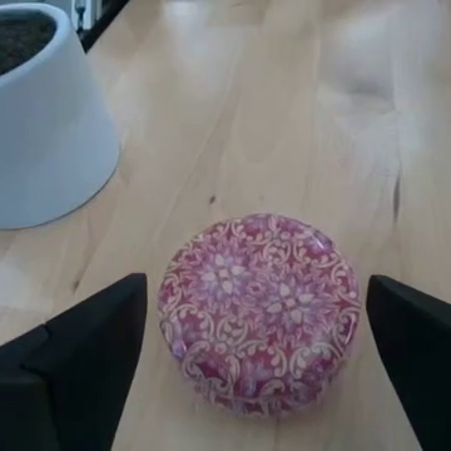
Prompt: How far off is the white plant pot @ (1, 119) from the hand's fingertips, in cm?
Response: 13.3 cm.

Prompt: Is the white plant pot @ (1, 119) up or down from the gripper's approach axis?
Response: Up.

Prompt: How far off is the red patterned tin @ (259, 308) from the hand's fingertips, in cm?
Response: 0.4 cm.

